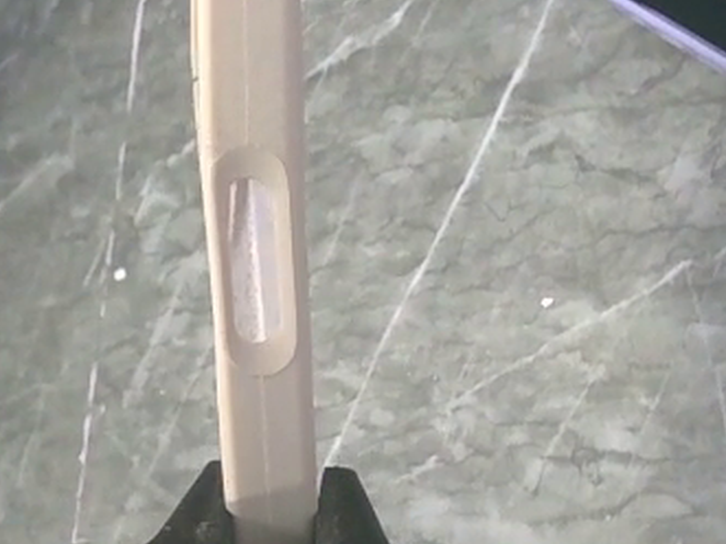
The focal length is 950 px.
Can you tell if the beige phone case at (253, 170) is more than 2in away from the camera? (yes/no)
Yes
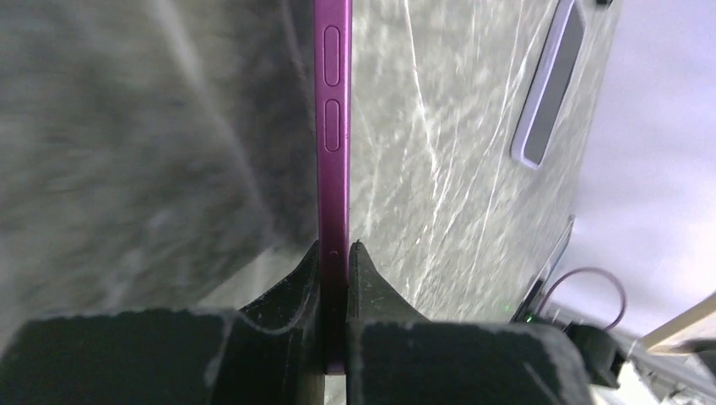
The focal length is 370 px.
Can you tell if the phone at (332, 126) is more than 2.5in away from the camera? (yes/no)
Yes
